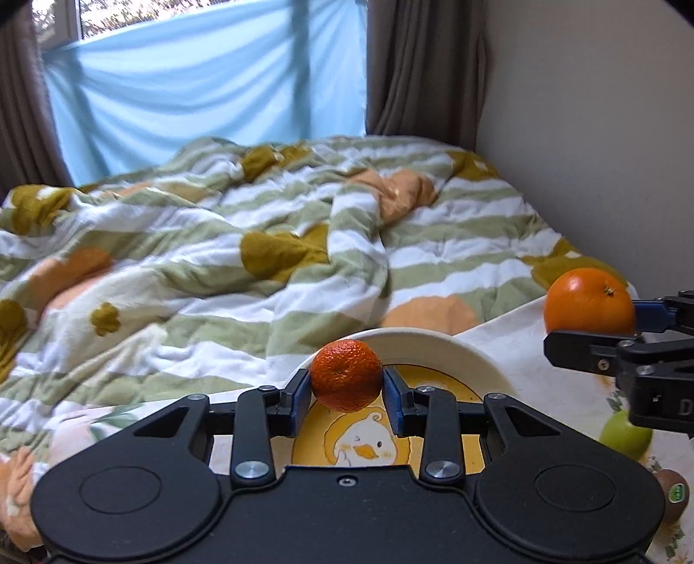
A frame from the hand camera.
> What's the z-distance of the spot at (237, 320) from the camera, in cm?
52.3 cm
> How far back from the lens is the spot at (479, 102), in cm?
100.9 cm
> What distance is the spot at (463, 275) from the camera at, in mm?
563 mm
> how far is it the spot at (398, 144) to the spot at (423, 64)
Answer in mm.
363 mm
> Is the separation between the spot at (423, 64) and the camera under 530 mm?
No
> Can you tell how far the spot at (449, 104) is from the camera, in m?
1.087 m
